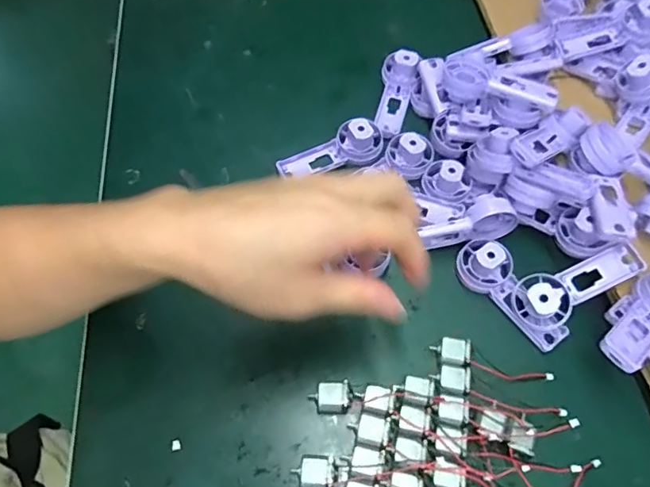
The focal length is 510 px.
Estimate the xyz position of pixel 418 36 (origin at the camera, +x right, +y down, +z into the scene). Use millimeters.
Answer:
(98, -216, 530)

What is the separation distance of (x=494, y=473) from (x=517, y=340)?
0.317ft

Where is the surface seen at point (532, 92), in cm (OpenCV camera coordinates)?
(16.8, -12.2, 41.1)

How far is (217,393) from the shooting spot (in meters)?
0.355

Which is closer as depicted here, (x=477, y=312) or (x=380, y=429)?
(x=380, y=429)

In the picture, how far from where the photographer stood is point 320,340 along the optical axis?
38.1 centimetres

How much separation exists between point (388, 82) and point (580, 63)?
17.7 cm

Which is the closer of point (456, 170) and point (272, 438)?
point (272, 438)

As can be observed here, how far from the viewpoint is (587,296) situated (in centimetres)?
36.9

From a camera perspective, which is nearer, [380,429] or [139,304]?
[380,429]

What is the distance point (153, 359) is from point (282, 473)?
122 millimetres

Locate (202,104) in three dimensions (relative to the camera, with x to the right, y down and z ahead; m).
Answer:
(-0.114, -0.130, 0.477)

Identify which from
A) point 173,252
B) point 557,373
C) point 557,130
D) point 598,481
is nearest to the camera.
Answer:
point 173,252

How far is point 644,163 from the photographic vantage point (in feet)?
1.270

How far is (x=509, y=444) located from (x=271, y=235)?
8.23 inches

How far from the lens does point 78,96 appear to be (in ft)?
5.567

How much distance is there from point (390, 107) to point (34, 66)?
1.658 meters

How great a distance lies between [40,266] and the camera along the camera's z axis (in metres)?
0.276

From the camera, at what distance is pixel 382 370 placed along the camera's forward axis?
1.195 feet

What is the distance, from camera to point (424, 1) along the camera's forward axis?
0.540 meters

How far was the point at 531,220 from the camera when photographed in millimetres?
399

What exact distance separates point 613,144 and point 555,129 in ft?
0.142

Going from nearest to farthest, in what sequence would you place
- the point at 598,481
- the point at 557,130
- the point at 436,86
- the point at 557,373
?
the point at 598,481 → the point at 557,373 → the point at 557,130 → the point at 436,86
